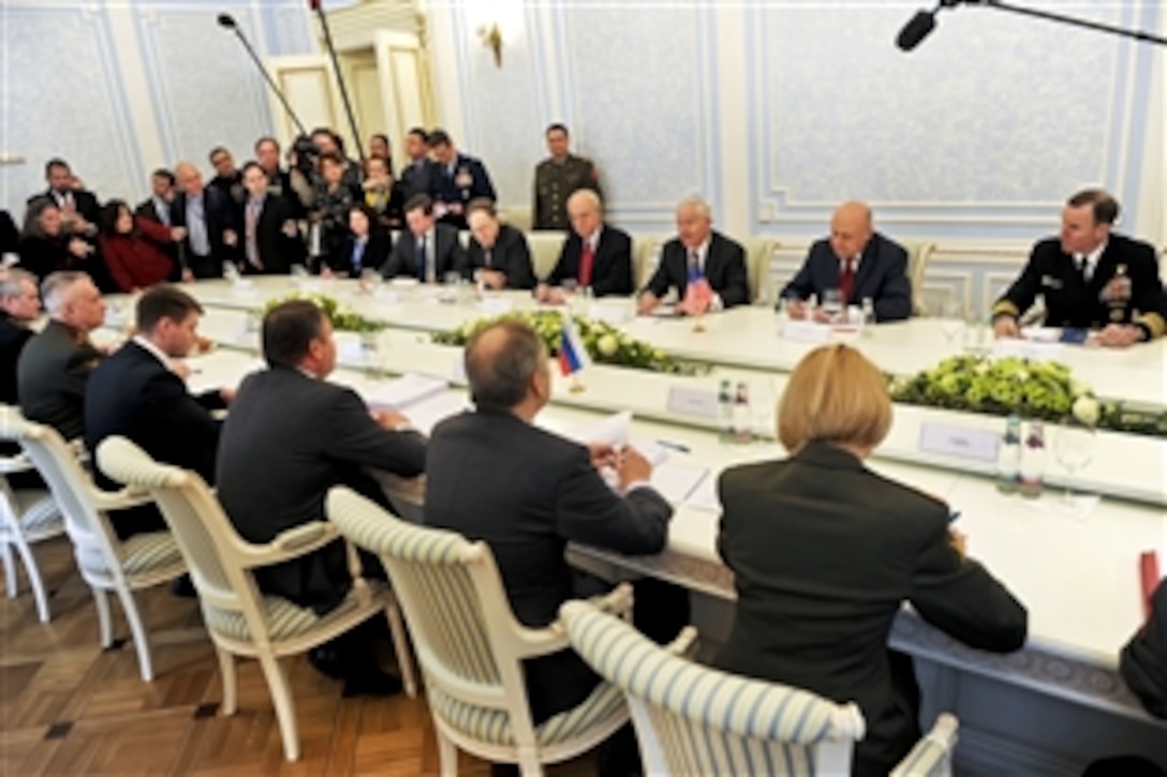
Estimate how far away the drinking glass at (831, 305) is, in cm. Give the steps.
Edges: (832, 288), (832, 323)
Physical size ≈ 12.3 cm
Size in pixels = 323 - 288 = 35 px
Focal length ≈ 870 px
Distance = focal length * physical size / size in pixels = 870 * 12.3 / 35 = 305.7 cm
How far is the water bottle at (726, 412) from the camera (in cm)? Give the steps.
Edges: (725, 377), (725, 439)
Physical size ≈ 15.8 cm
Size in pixels = 439 - 377 = 62 px
Distance = focal length * physical size / size in pixels = 870 * 15.8 / 62 = 221.7 cm
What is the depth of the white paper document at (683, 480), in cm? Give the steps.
Edges: (671, 504), (707, 468)
Physical size ≈ 11.6 cm
Size in pixels = sqrt((707 - 671)^2 + (504 - 468)^2) = 51 px
Distance = focal length * physical size / size in pixels = 870 * 11.6 / 51 = 197.9 cm
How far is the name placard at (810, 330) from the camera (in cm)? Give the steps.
Edges: (781, 329), (832, 333)
Physical size ≈ 17.5 cm
Size in pixels = sqrt((832 - 781)^2 + (333 - 329)^2) = 51 px
Distance = focal length * physical size / size in pixels = 870 * 17.5 / 51 = 298.5 cm
